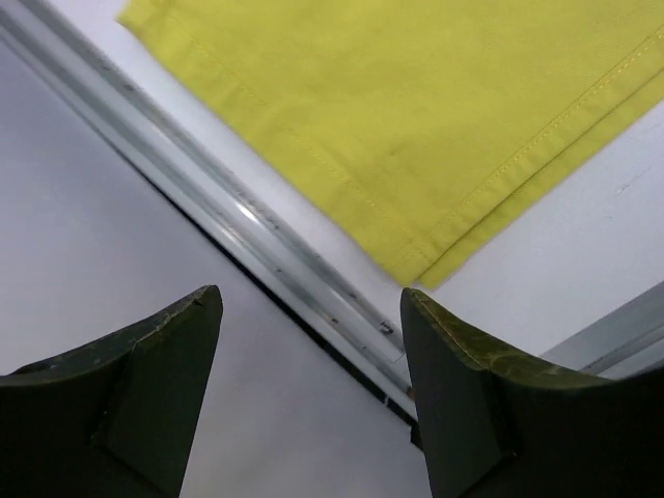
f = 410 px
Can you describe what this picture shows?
A robot's dark gripper is above a pale surface where a yellow stitched cloth lies beside a metal rail.

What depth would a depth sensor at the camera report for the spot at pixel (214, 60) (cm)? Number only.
18.4

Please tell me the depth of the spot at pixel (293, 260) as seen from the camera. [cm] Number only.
22.9

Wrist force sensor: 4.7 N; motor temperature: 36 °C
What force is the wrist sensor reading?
The wrist force sensor reads 4.7 N.

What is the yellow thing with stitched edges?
A piece of cloth

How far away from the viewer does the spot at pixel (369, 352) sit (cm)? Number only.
24.2

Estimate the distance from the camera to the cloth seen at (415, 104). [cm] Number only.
17.3

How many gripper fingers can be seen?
Two

